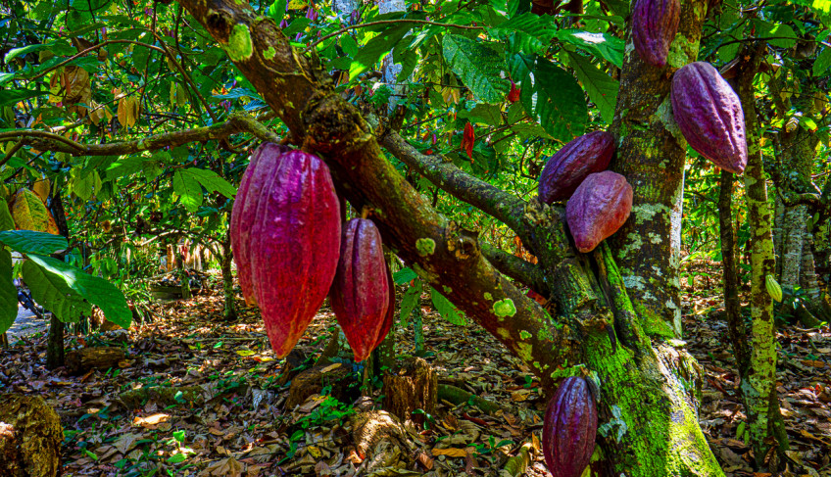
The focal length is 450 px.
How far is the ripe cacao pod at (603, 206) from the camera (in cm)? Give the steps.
Edge pixels: (592, 173), (592, 250)
Real size: about 14.0 cm
Apparent size = 250 - 173 = 77 px
Depth = focal length * real size / apparent size = 450 * 14.0 / 77 = 81.8 cm
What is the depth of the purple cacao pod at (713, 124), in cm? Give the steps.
Edge pixels: (684, 65), (741, 173)
Real size: about 22.1 cm
Apparent size = sqrt((741 - 684)^2 + (173 - 65)^2) = 122 px
Depth = focal length * real size / apparent size = 450 * 22.1 / 122 = 81.5 cm
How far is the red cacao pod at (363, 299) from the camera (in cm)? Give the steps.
Edge pixels: (359, 218), (359, 362)
Real size: about 19.3 cm
Apparent size = 362 - 218 = 144 px
Depth = focal length * real size / apparent size = 450 * 19.3 / 144 = 60.3 cm
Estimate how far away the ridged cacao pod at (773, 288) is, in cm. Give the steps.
Edge pixels: (765, 276), (782, 300)
Real size: about 11.4 cm
Apparent size = sqrt((782 - 765)^2 + (300 - 276)^2) = 29 px
Depth = focal length * real size / apparent size = 450 * 11.4 / 29 = 176.9 cm
